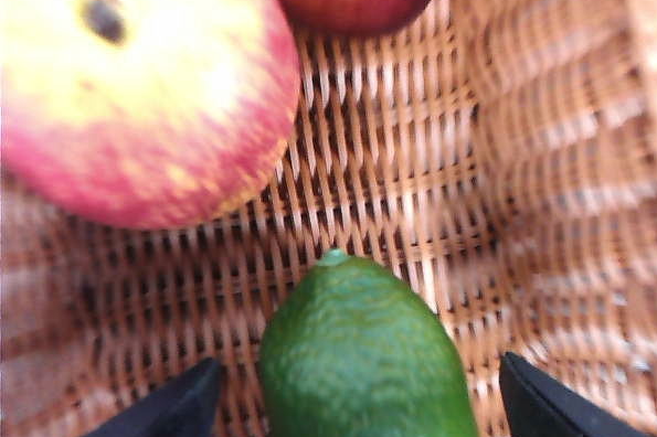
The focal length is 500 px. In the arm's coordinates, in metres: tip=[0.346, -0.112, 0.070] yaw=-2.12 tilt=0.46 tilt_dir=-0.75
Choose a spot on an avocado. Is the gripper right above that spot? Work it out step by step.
Avocado: pixel (369, 408)
Spot straight below the gripper: (365, 369)
Offset right in the image ≈ 0.000 m
Offset up in the image ≈ -0.006 m
Image right, in the arm's axes = (cos(yaw), sin(yaw)) = (cos(-2.12), sin(-2.12)) = (-0.522, -0.853)
Image up, in the arm's axes = (-sin(yaw), cos(yaw)) = (0.853, -0.522)
Move = offset right × image right + offset up × image up = 0.000 × (-0.522, -0.853) + (-0.006) × (0.853, -0.522) = (-0.005, 0.003) m
Target = tip + move = (0.346, -0.112) + (-0.005, 0.003) = (0.341, -0.109) m
Distance to move = √((-0.005)² + 0.003²) = 0.006 m
Lined up (within 0.02 m)? 0.006 < 0.02, so yes
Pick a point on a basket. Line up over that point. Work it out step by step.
Basket: pixel (552, 204)
Spot straight below the gripper: (365, 369)
Offset right in the image ≈ 0.058 m
Offset up in the image ≈ 0.045 m
Image right, in the arm's axes = (cos(yaw), sin(yaw)) = (cos(-2.12), sin(-2.12)) = (-0.522, -0.853)
Image up, in the arm's axes = (-sin(yaw), cos(yaw)) = (0.853, -0.522)
Move = offset right × image right + offset up × image up = 0.058 × (-0.522, -0.853) + 0.045 × (0.853, -0.522) = (0.008, -0.073) m
Target = tip + move = (0.346, -0.112) + (0.008, -0.073) = (0.354, -0.185) m
Distance to move = √(0.008² + (-0.073)²) = 0.073 m
Lined up to begin with (within 0.02 m)? 0.073 ≥ 0.02, so no
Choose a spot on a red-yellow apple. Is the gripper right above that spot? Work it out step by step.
Red-yellow apple: pixel (133, 94)
Spot straight below the gripper: (365, 369)
Offset right in the image ≈ -0.046 m
Offset up in the image ≈ 0.056 m
Image right, in the arm's axes = (cos(yaw), sin(yaw)) = (cos(-2.12), sin(-2.12)) = (-0.522, -0.853)
Image up, in the arm's axes = (-sin(yaw), cos(yaw)) = (0.853, -0.522)
Move = offset right × image right + offset up × image up = -0.046 × (-0.522, -0.853) + 0.056 × (0.853, -0.522) = (0.072, 0.010) m
Target = tip + move = (0.346, -0.112) + (0.072, 0.010) = (0.418, -0.102) m
Distance to move = √(0.072² + 0.010²) = 0.073 m
Lined up (within 0.02 m)? 0.073 ≥ 0.02, so no
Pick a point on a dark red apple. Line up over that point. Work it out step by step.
Dark red apple: pixel (353, 0)
Spot straight below the gripper: (365, 369)
Offset right in the image ≈ -0.003 m
Offset up in the image ≈ 0.091 m
Image right, in the arm's axes = (cos(yaw), sin(yaw)) = (cos(-2.12), sin(-2.12)) = (-0.522, -0.853)
Image up, in the arm's axes = (-sin(yaw), cos(yaw)) = (0.853, -0.522)
Move = offset right × image right + offset up × image up = -0.003 × (-0.522, -0.853) + 0.091 × (0.853, -0.522) = (0.079, -0.045) m
Target = tip + move = (0.346, -0.112) + (0.079, -0.045) = (0.425, -0.157) m
Distance to move = √(0.079² + (-0.045)²) = 0.091 m
Lined up to begin with (within 0.02 m)? 0.091 ≥ 0.02, so no
